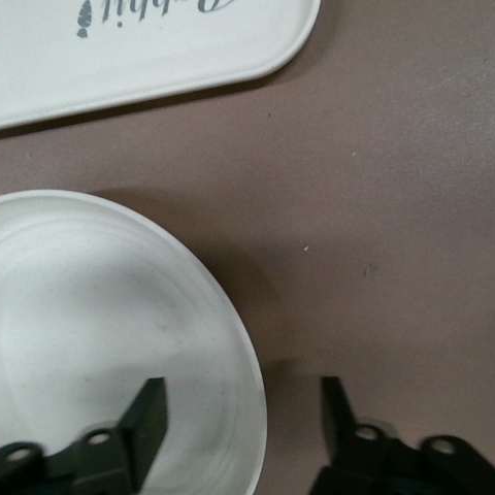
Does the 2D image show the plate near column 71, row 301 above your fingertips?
Yes.
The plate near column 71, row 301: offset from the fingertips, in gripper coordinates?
Left 9.1 centimetres / up 2.8 centimetres / forward 4.5 centimetres.
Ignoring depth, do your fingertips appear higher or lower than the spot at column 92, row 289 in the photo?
Lower.
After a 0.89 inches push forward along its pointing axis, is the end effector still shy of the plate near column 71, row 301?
Yes.
